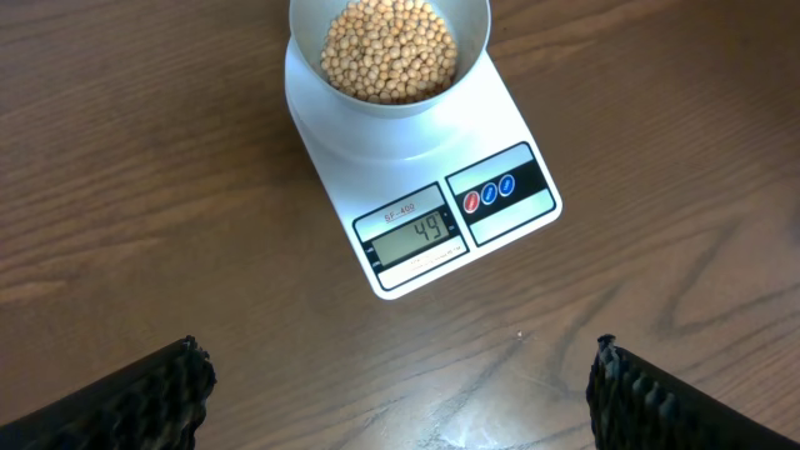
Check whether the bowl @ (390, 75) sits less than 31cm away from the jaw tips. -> Yes
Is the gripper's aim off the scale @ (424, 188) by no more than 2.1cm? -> No
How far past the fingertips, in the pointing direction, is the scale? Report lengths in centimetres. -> 20.0cm
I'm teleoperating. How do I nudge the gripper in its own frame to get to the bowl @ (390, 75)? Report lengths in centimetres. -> Left: 0.8cm, then up: 4.4cm, then forward: 20.7cm
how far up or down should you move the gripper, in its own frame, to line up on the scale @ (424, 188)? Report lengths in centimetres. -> Down: 3.1cm
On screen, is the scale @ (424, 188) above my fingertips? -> Yes
